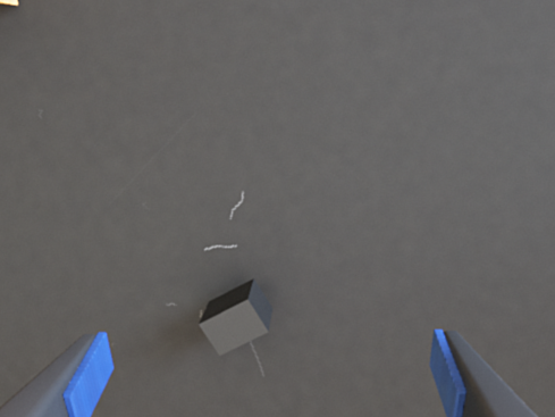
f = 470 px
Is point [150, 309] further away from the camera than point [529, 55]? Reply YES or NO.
YES
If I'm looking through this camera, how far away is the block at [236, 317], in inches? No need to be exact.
9
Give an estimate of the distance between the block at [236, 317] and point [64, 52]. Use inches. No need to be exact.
6
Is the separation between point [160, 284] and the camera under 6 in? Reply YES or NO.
NO
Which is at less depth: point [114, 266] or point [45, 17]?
point [45, 17]
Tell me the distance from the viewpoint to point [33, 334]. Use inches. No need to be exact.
11
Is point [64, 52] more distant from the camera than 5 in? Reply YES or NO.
YES
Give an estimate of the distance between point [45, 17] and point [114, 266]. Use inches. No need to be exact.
5
